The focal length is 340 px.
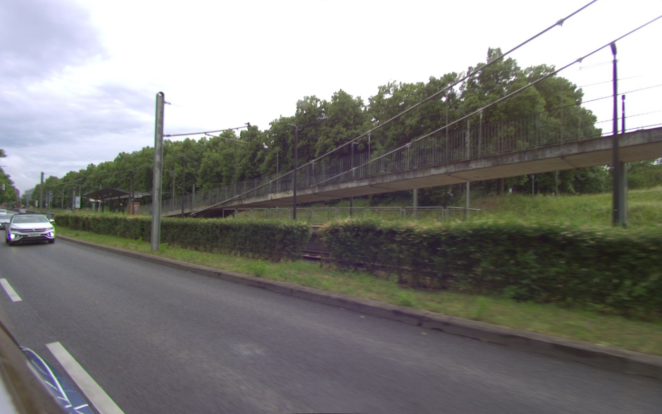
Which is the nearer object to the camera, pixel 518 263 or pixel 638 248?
pixel 638 248

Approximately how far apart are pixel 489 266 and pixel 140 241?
14062 mm

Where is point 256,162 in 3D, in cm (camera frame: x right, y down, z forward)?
(-1278, -771, 6327)

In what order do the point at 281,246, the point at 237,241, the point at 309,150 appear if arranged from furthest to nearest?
the point at 309,150, the point at 237,241, the point at 281,246

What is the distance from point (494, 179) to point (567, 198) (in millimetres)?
27225

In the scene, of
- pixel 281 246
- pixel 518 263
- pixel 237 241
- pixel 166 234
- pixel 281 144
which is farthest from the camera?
pixel 281 144

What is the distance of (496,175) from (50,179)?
45352 mm

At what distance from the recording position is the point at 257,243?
428 inches

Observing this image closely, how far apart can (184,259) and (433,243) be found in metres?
7.38

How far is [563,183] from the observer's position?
42684mm

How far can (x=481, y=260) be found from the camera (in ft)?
19.4

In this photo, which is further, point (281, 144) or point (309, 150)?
point (281, 144)

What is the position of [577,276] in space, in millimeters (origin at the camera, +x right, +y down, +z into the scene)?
(3803, 1030, 5192)

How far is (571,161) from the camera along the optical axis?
11.7m

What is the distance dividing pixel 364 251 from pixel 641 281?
14.9 feet

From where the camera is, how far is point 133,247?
49.7 ft

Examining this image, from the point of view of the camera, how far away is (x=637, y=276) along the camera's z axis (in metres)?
4.69

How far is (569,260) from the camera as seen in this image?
5.33 meters

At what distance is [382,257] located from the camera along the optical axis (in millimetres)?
7722

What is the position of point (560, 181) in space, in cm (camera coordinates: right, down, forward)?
(2918, -290, 4280)

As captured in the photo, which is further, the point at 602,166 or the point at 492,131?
the point at 492,131

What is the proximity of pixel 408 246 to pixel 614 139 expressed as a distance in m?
7.87

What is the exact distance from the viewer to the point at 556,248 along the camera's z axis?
547 cm
